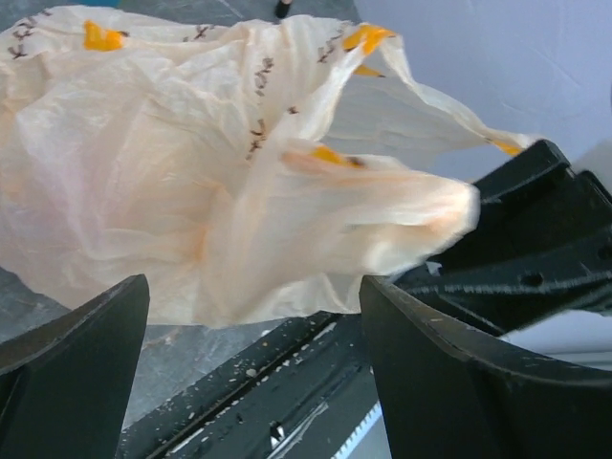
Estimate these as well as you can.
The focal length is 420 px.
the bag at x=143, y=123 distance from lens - 202 millimetres
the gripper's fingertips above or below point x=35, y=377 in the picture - above
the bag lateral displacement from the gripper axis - left: 54 millimetres
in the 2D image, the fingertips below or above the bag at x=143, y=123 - below
